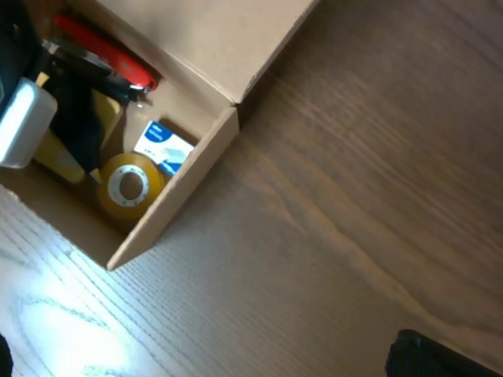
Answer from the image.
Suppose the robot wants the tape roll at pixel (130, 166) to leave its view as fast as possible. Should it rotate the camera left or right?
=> right
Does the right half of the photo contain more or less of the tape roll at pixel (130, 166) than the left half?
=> less
